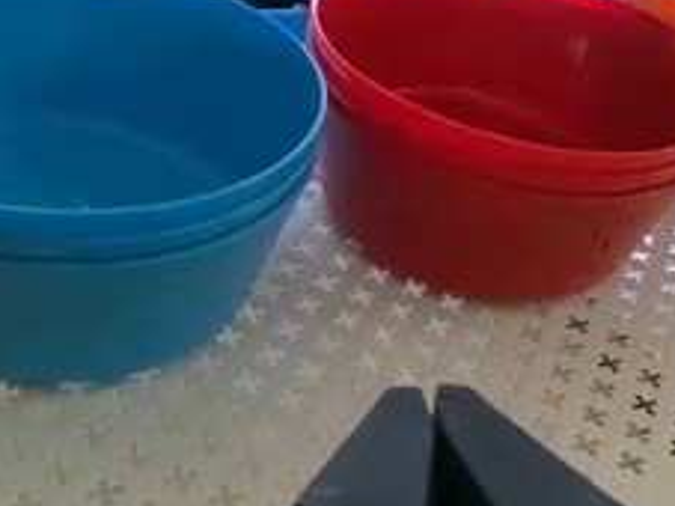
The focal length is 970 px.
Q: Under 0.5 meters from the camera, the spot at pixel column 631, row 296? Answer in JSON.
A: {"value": true}
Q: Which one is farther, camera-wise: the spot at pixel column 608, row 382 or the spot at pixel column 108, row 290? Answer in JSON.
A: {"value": "spot at pixel column 608, row 382"}
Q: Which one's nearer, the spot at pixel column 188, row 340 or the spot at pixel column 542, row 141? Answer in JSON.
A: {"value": "spot at pixel column 188, row 340"}
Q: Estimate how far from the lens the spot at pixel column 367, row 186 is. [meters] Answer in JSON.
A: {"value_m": 0.253}
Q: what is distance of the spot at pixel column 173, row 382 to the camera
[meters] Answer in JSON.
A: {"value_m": 0.225}
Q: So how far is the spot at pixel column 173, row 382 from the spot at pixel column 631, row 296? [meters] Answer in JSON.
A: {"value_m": 0.137}
